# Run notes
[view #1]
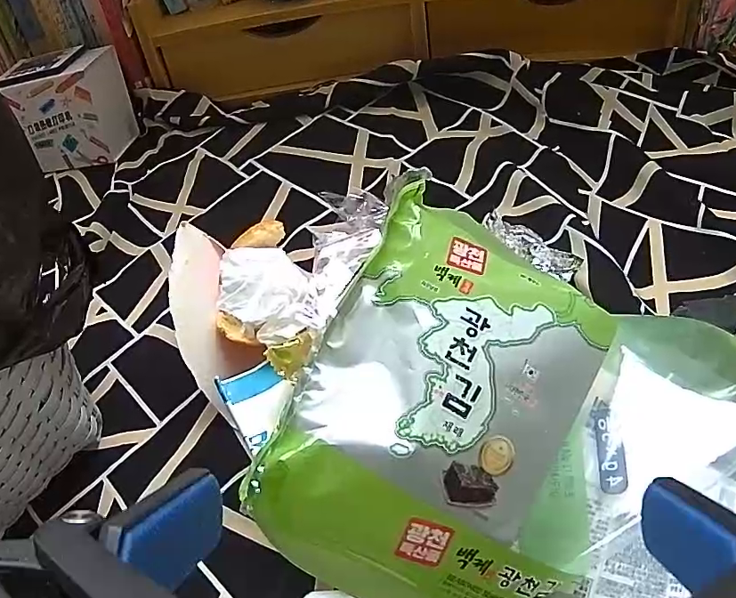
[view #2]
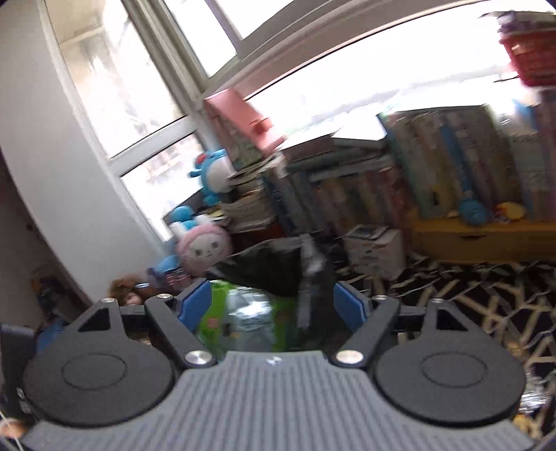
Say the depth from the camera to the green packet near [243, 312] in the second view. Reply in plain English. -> I'd say 366 millimeters.
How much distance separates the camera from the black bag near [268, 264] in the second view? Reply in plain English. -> It's 403 millimeters away.
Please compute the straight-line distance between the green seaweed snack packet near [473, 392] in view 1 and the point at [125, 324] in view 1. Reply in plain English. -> It comes to 283 millimeters.
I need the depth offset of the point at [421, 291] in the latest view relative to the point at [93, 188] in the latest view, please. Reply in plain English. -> Roughly -256 millimeters.
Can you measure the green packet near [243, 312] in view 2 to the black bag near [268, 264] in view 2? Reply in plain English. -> That's roughly 86 millimeters.
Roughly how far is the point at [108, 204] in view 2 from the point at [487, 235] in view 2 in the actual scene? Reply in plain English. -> Around 1022 millimeters, point to point.
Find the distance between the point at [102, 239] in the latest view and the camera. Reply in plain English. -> The depth is 719 millimeters.
